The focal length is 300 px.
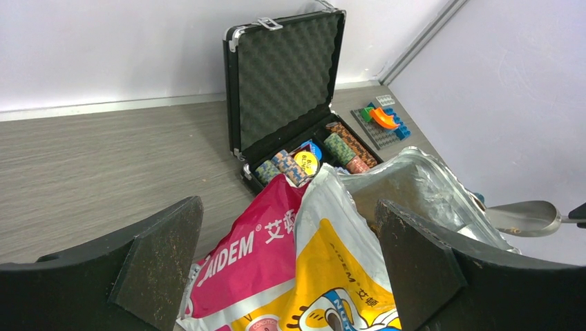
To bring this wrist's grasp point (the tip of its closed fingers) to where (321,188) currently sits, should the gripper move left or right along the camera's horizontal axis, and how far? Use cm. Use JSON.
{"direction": "right", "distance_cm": 2.4}

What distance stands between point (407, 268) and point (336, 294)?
0.500 feet

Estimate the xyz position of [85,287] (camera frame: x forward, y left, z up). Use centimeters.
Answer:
(6.5, 4.6, -2.7)

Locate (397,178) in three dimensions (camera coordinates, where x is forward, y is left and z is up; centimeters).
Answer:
(33.7, -11.7, -1.4)

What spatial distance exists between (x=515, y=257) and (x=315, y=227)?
0.163m

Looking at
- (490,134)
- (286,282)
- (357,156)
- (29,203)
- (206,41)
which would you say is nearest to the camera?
(286,282)

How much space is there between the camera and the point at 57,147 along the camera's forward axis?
419mm

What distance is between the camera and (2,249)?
0.336 m

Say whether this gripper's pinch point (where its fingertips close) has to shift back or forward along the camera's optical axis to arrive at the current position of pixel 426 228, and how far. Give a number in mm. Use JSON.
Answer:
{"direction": "back", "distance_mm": 50}

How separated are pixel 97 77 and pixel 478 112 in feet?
2.889

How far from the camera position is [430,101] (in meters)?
0.898

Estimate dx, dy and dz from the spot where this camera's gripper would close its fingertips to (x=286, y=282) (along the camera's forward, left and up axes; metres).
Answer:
(0.118, 0.003, -0.086)

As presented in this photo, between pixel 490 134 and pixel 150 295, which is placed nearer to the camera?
pixel 150 295

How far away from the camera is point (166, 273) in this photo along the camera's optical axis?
0.106m

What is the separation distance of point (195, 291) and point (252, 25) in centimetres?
34.8

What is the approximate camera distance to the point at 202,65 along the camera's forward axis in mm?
545

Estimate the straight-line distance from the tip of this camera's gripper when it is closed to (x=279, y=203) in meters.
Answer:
0.142

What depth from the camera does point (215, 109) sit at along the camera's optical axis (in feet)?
1.936

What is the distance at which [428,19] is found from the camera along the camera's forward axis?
31.95 inches

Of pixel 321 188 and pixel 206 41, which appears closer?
pixel 321 188

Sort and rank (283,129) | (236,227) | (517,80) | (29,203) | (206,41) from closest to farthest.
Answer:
(236,227) < (29,203) < (206,41) < (283,129) < (517,80)

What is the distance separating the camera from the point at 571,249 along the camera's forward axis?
28.52 inches

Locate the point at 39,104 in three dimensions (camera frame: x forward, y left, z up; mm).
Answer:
(442, 379, 93)

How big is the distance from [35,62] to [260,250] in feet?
1.285

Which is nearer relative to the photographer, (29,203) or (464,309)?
(464,309)

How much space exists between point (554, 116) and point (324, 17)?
1.958 feet

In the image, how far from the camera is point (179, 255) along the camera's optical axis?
11.9 centimetres
